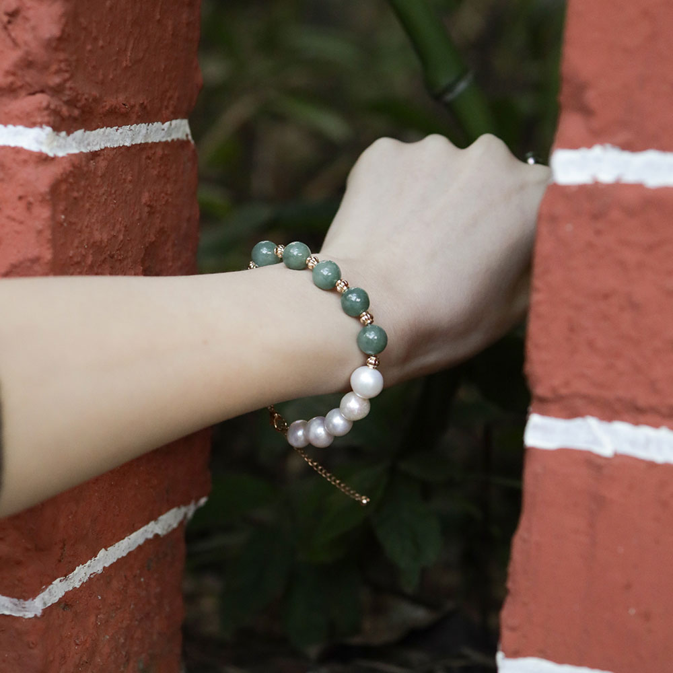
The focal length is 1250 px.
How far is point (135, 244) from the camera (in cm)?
41.9
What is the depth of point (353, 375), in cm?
39.3
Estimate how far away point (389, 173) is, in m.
0.461
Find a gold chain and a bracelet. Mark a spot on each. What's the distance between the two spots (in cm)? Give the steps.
Gold chain: at (315, 464), depth: about 42.1 cm
Bracelet: at (359, 378), depth: about 39.2 cm
Offset in the image plane: about 3.3 cm
Depth offset = 42.1 - 39.2 = 2.9 cm
Distance = sqrt(offset in the image plane^2 + depth offset^2) = sqrt(3.3^2 + 2.9^2) = 4.4 cm
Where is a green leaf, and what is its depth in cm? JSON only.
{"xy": [407, 530], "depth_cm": 53.3}
